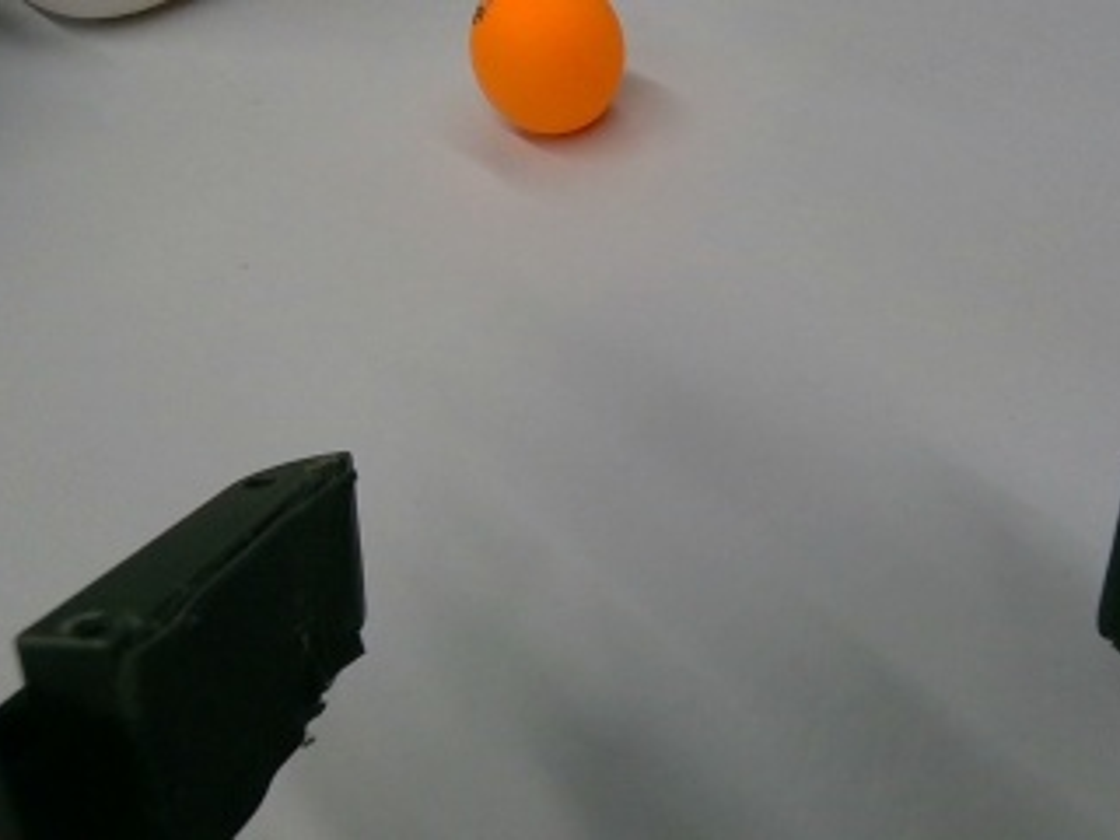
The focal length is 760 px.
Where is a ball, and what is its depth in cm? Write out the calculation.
Location: (547, 64)
Opposite edges: (474, 70), (624, 70)
Span in pixels = 624 - 474 = 150 px
True span: about 3.8 cm
Depth = focal length * true span / span in pixels = 760 * 3.8 / 150 = 19.3 cm
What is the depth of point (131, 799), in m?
0.049
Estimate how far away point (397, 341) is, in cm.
17.1
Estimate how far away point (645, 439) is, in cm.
15.2
